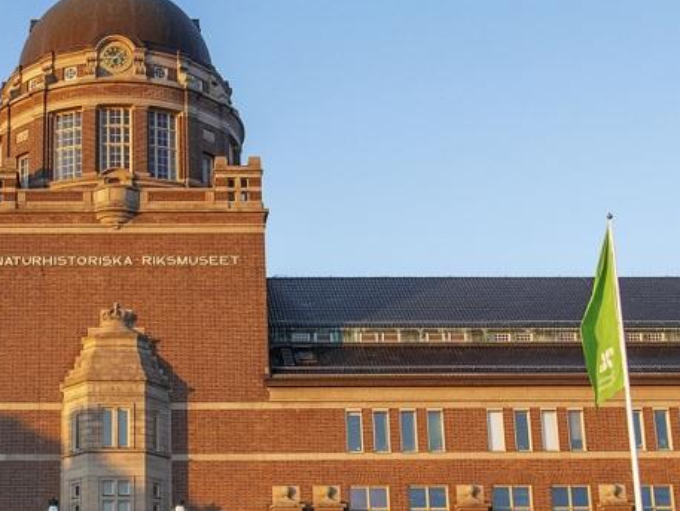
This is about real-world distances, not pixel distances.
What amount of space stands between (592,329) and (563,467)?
2214 cm

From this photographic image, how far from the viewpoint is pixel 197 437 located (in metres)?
55.1

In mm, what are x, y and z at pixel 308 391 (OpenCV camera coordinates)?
(-1194, 5122, 56442)

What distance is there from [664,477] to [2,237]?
1055 inches

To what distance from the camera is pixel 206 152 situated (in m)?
66.5

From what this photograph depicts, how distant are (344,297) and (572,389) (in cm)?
1195

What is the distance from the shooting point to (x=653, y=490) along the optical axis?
57471 millimetres

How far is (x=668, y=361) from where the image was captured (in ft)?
202

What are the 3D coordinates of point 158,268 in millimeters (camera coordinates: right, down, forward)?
(-7035, 500, 57516)

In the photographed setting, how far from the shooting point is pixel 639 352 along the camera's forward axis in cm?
6225

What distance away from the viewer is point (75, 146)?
213 ft

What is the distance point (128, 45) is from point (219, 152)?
623 centimetres

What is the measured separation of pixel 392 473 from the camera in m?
56.2

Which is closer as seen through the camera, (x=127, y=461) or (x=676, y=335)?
(x=127, y=461)

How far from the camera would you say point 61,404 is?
54.7m

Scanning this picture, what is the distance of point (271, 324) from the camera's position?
6126 centimetres

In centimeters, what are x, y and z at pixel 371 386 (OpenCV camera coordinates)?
(115, 499, 5709)

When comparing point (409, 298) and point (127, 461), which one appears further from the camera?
point (409, 298)

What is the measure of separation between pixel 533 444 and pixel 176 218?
636 inches

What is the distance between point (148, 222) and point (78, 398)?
26.4ft
